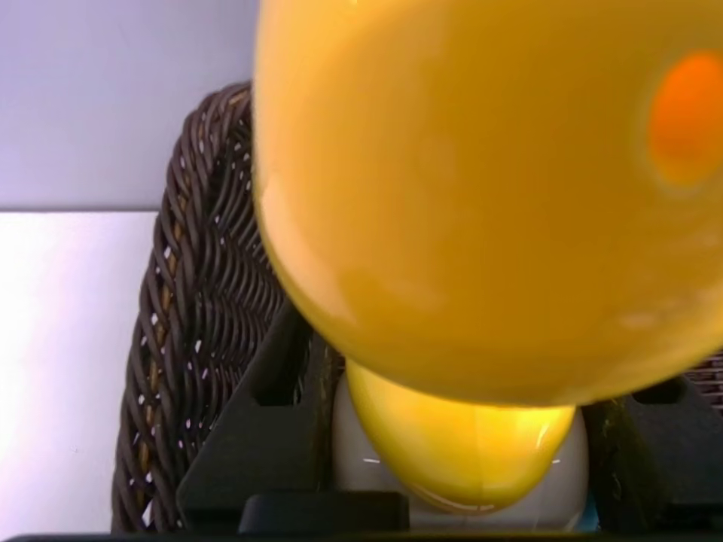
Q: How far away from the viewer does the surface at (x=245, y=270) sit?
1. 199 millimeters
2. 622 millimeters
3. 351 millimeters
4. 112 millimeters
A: 1
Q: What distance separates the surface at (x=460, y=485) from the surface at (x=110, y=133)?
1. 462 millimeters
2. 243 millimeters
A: 2
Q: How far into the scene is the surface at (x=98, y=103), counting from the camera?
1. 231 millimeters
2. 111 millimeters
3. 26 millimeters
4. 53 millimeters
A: 1
